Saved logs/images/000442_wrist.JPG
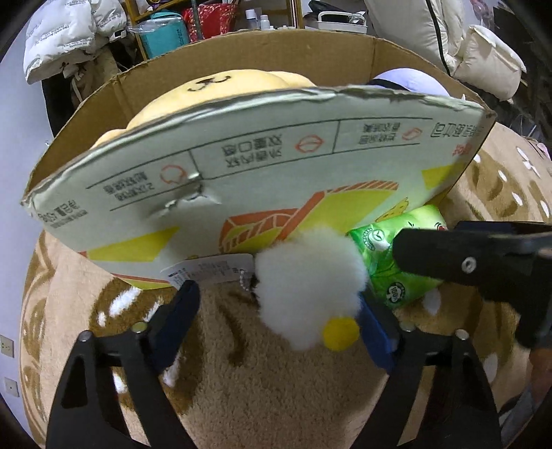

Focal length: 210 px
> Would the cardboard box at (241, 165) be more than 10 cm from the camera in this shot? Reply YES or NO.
NO
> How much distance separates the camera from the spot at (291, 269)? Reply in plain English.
Approximately 8.9 cm.
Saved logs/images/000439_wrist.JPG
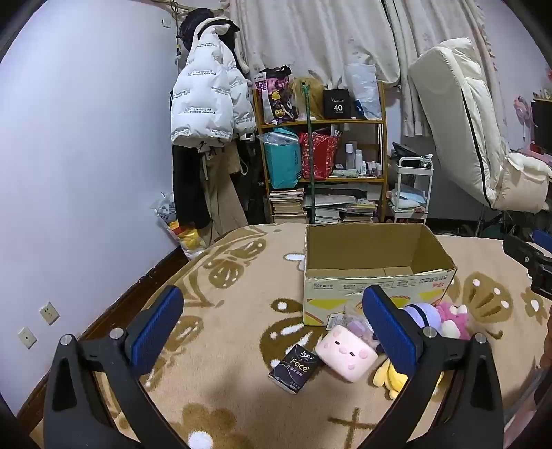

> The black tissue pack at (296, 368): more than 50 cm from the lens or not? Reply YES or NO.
NO
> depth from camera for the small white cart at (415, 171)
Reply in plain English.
Maybe 82.1 cm.
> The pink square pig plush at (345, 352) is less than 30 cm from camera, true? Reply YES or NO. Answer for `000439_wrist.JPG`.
YES
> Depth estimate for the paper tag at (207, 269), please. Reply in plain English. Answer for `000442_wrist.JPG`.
11.2 cm or so.
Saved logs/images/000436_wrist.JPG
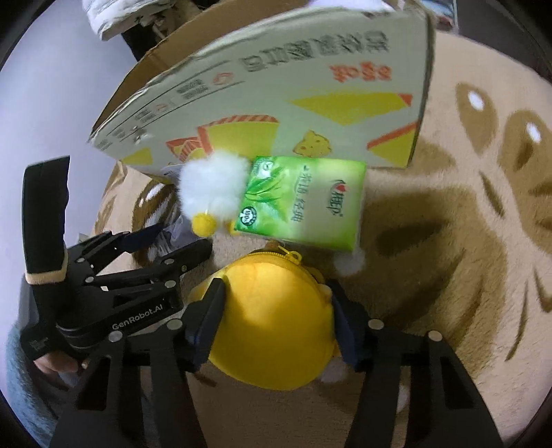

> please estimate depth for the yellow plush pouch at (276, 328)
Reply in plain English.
Approximately 9.5 cm.
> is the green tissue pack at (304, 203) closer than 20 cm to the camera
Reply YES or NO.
YES
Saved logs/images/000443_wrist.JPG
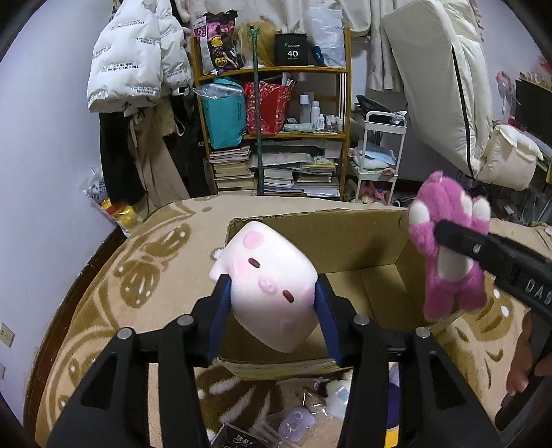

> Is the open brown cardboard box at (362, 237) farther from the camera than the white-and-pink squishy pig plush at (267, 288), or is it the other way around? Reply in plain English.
The open brown cardboard box, it's more distant.
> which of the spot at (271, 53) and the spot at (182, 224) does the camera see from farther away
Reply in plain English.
The spot at (271, 53), I'd say.
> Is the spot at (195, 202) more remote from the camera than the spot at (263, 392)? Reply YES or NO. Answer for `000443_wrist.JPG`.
YES
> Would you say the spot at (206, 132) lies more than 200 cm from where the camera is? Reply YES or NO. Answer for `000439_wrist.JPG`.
NO
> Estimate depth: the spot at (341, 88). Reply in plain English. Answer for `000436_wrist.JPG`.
Close to 7.3 cm.
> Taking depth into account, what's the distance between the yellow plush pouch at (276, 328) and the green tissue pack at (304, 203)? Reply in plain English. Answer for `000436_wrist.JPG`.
Just about 6.5 cm.
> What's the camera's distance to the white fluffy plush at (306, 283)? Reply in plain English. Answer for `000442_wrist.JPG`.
8.5 cm, roughly.
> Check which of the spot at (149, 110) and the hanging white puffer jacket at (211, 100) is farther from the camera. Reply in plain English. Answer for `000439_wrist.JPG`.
The spot at (149, 110) is deeper.
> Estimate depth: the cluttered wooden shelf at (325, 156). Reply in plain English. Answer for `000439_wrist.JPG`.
107.1 cm or so.
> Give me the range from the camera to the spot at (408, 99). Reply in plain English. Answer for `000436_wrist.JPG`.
Close to 6.8 cm.
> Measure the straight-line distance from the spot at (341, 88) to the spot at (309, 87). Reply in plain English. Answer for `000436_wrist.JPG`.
1.4 cm
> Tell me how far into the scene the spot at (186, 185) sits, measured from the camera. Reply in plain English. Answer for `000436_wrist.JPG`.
It's roughly 13.3 cm from the lens.
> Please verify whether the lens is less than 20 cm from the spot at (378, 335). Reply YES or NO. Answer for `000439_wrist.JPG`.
YES
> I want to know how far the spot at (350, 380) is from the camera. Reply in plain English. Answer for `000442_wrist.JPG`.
Approximately 9.5 cm.
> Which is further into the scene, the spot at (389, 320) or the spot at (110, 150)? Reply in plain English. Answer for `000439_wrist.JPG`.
I think the spot at (110, 150).
